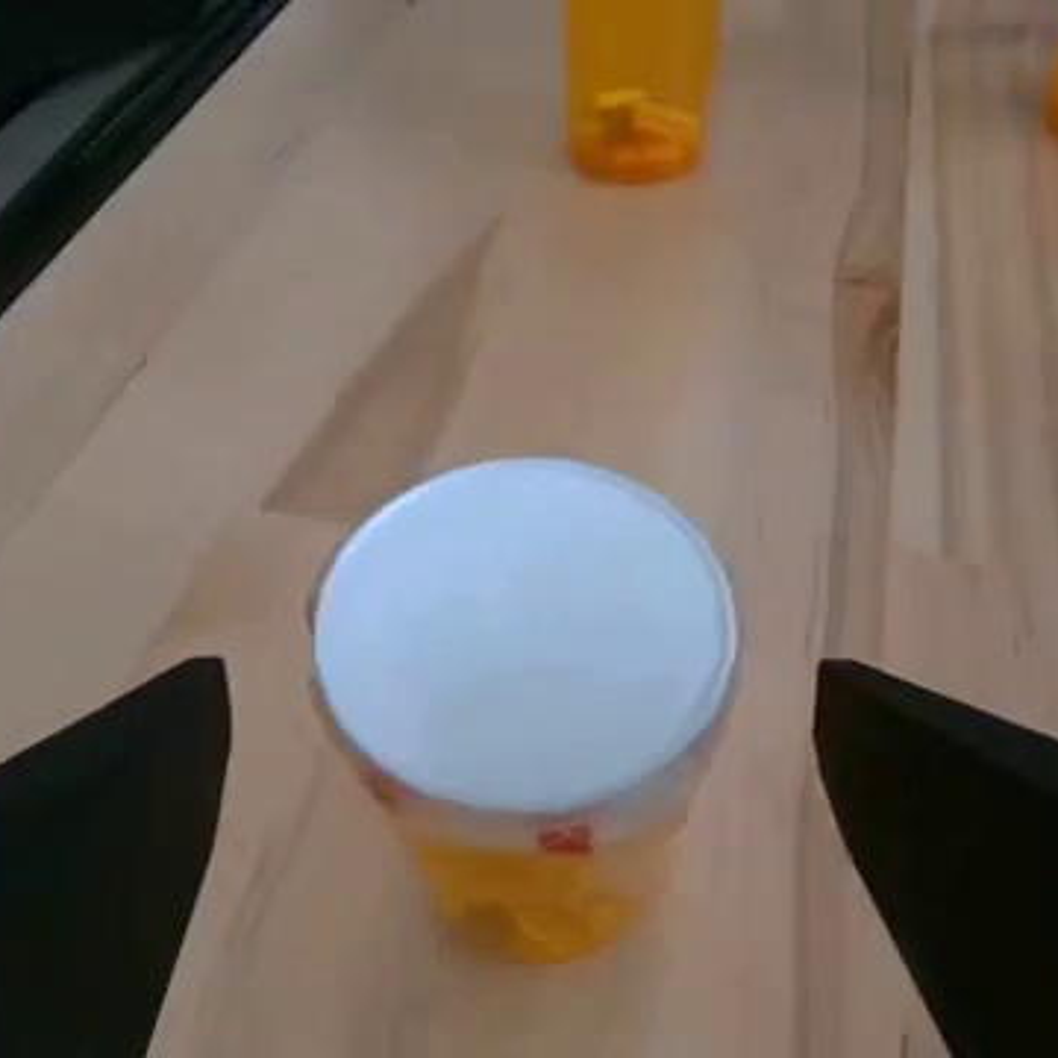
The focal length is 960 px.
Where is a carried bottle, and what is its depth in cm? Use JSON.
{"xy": [642, 42], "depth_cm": 24.0}
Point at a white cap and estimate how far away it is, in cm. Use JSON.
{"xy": [530, 633], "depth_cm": 10.1}
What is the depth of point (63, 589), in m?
0.198
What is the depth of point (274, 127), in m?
0.314
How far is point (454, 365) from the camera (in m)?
0.230
